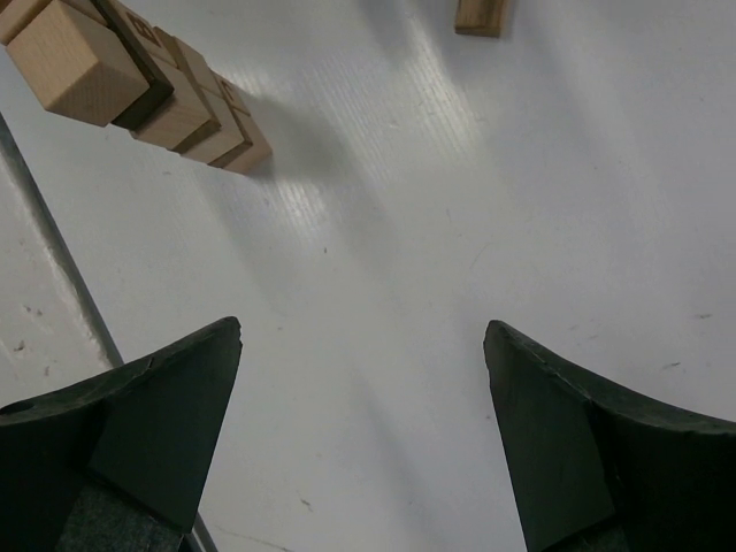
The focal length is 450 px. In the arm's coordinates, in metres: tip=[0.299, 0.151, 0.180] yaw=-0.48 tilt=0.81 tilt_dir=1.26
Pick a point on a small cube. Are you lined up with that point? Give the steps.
Small cube: at (81, 71)
Where the gripper would land if lowered straight down: (414, 280)
Offset right in the picture ≈ -0.108 m
Offset up in the picture ≈ 0.092 m
Picture right, in the arm's axes = (cos(yaw), sin(yaw)) = (cos(-0.48), sin(-0.48)) = (0.887, -0.462)
Picture up, in the arm's axes = (-sin(yaw), cos(yaw)) = (0.462, 0.887)
Move = offset right * picture right + offset up * picture up = -0.108 * (0.887, -0.462) + 0.092 * (0.462, 0.887) = (-0.053, 0.132) m
Goal = tip + move = (0.299, 0.151) + (-0.053, 0.132) = (0.246, 0.283) m
Distance to move = sqrt((-0.053)^2 + 0.132^2) = 0.142 m
Lined up (within 0.02 m)? 0.142 >= 0.02, so no
